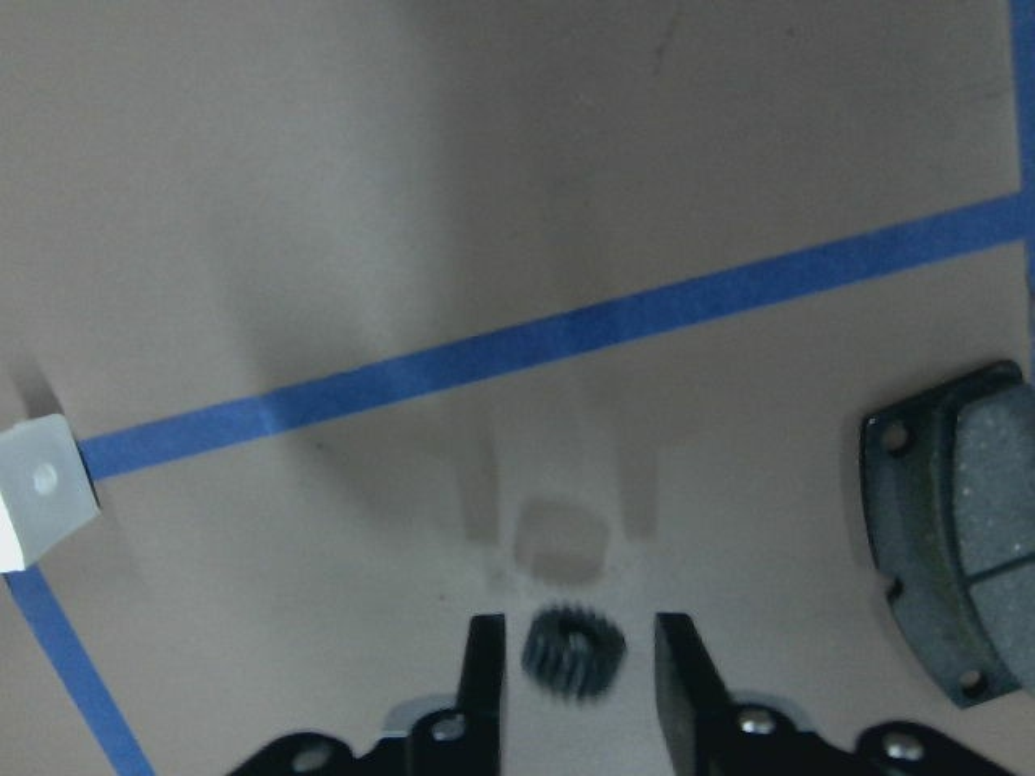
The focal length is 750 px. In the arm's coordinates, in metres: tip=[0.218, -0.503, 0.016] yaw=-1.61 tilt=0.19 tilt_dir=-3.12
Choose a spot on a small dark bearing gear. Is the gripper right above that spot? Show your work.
Small dark bearing gear: at (573, 655)
Going straight down, the gripper lands at: (580, 659)
Offset right in the picture ≈ -0.002 m
Offset up in the picture ≈ 0.007 m
Picture right, in the arm's axes = (cos(yaw), sin(yaw)) = (cos(-1.61), sin(-1.61)) = (-0.039, -0.999)
Picture up, in the arm's axes = (-sin(yaw), cos(yaw)) = (0.999, -0.039)
Move = offset right * picture right + offset up * picture up = -0.002 * (-0.039, -0.999) + 0.007 * (0.999, -0.039) = (0.007, 0.002) m
New position = tip + move = (0.218, -0.503) + (0.007, 0.002) = (0.225, -0.501) m
Distance to move = sqrt(0.007^2 + 0.002^2) = 0.007 m
Lined up (within 0.02 m)? 0.007 < 0.02, so yes
